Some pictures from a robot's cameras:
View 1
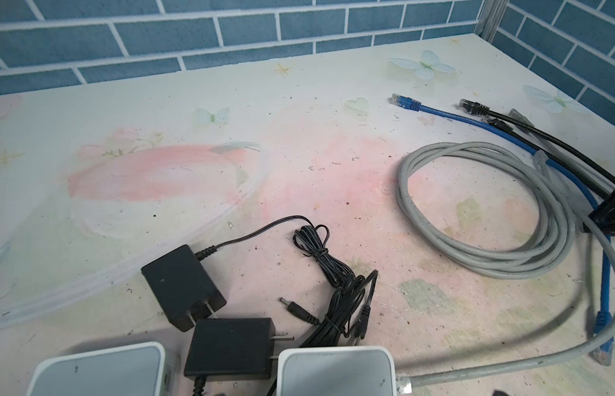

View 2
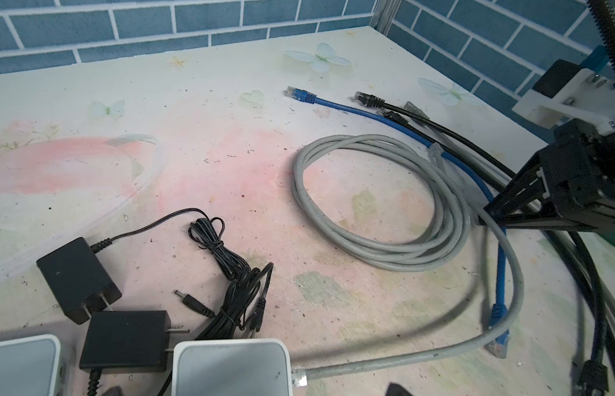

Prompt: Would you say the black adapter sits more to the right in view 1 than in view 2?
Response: Yes

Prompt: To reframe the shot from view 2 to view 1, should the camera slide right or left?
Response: Left

